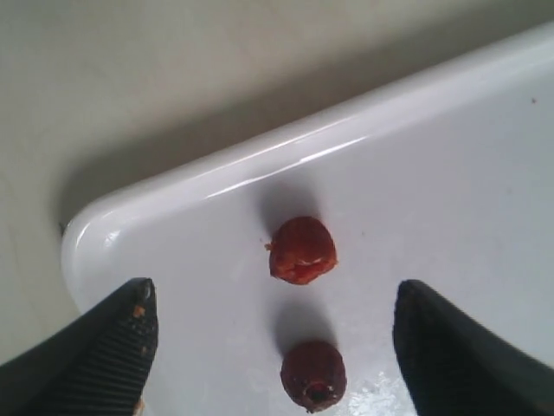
Q1. Planning a pinch grasp on the orange-red torn date @ 301,249: how wide is it, in cm? Number only.
A1. 2.7

Q2. Report the depth value at the white tray @ 450,139. I need it in cm. Number only.
A2. 17.1

Q3. What is the distance between the orange-red torn date @ 301,249 and the dark date @ 313,375, measured point to point, in cm? Number only.
A3. 5.8

